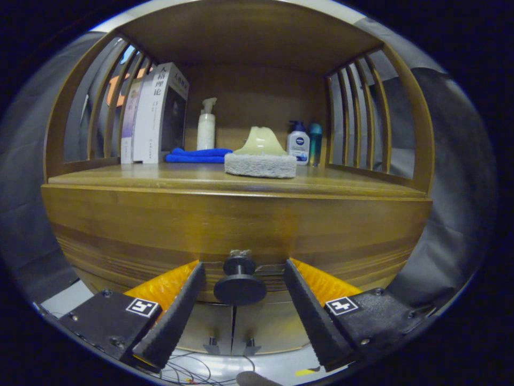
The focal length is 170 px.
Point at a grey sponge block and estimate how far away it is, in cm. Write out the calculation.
Position in the image: (276, 166)
Edges: (224, 164), (296, 166)
Size in pixels = √((296 - 224)² + (166 - 164)²) = 72 px
Actual size ≈ 6.7 cm
Depth = focal length · actual size / size in pixels = 170 · 6.7 / 72 = 15.8 cm
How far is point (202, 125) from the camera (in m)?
0.390
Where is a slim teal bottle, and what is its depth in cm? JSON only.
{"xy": [314, 129], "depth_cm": 42.1}
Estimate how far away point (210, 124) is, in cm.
39.1
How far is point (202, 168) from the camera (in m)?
0.220
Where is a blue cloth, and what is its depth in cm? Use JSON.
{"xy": [211, 156], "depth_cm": 32.4}
